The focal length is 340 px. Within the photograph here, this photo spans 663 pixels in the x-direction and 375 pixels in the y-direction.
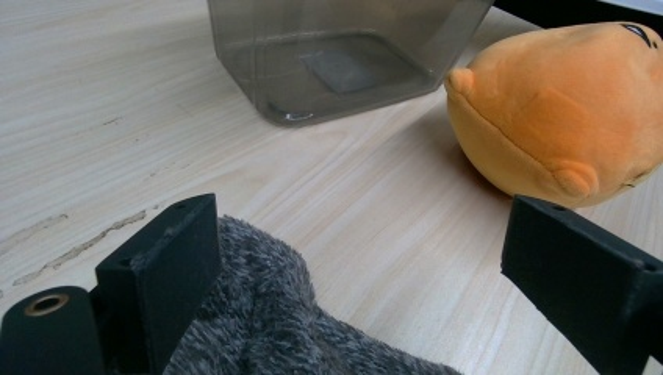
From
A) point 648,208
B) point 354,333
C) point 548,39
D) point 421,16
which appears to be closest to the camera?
point 354,333

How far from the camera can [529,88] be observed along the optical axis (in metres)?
0.192

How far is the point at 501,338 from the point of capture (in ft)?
0.577

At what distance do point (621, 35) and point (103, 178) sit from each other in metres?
0.310

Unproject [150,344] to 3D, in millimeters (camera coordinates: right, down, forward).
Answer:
(-33, 29, 61)

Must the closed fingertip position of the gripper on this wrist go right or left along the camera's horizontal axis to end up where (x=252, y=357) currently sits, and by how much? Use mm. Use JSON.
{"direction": "left", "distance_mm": 38}

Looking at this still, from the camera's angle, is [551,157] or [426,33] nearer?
[551,157]

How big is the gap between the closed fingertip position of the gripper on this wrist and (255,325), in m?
0.066

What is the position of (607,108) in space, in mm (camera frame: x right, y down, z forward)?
(148, -42, 180)

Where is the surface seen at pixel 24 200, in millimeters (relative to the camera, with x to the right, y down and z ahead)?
(-162, 7, 178)

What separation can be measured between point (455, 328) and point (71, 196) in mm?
218

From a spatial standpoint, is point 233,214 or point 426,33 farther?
point 426,33

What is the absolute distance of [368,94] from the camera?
27.1cm

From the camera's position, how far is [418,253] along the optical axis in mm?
202

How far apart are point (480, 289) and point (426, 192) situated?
72 millimetres

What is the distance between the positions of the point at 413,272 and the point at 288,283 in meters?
0.083

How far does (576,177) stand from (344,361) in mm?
154

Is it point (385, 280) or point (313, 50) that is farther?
point (313, 50)

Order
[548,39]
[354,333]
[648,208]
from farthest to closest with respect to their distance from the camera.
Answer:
[648,208] → [548,39] → [354,333]

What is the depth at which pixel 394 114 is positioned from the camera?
0.959 feet

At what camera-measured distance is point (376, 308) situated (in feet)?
0.573

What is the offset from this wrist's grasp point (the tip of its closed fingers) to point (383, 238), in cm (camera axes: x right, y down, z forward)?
(2.2, 2.3, 9.1)

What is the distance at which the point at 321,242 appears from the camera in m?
0.194

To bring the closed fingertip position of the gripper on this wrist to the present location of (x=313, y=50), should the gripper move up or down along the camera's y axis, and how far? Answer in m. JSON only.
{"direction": "up", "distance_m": 0.092}

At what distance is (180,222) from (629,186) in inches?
9.52

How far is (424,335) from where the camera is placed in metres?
0.170

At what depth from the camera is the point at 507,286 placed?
0.648 ft
